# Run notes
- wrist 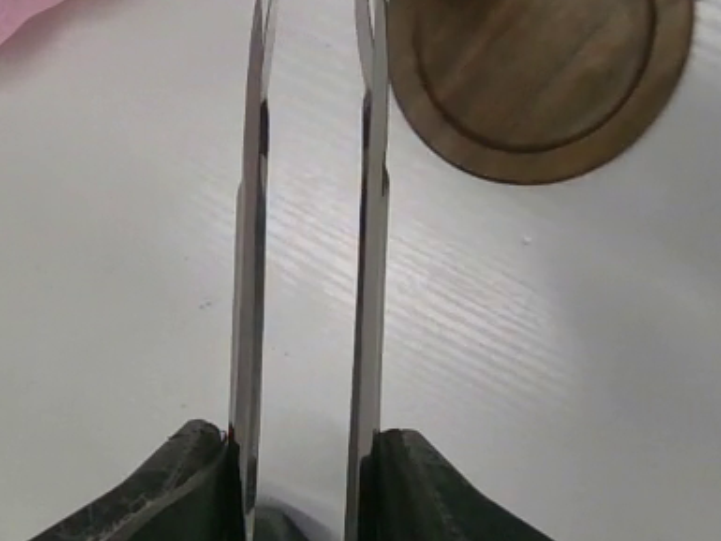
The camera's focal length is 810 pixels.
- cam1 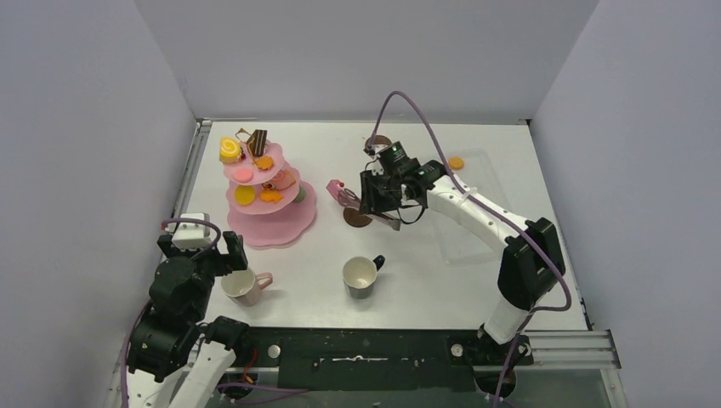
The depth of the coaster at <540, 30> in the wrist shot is 24.6 cm.
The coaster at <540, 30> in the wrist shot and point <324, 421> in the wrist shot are 15.4 cm apart.
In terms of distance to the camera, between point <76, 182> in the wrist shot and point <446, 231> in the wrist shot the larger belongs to point <76, 182> in the wrist shot.
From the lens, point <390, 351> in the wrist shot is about 28.8 cm away.
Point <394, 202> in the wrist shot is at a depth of 27.6 cm.
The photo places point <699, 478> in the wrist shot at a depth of 26.2 cm.
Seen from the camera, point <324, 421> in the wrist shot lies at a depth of 30.3 cm.
